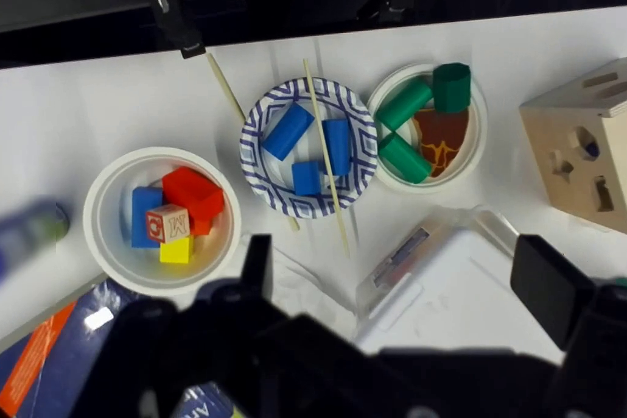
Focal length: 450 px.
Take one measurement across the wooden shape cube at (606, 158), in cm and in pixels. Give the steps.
Actual size ≈ 19.7 cm
Edge pixels: (606, 64), (606, 227)
Size in the image = 227 − 64 = 163 px
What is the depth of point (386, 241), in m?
0.557
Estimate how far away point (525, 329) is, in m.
0.460
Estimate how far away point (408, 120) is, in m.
0.524
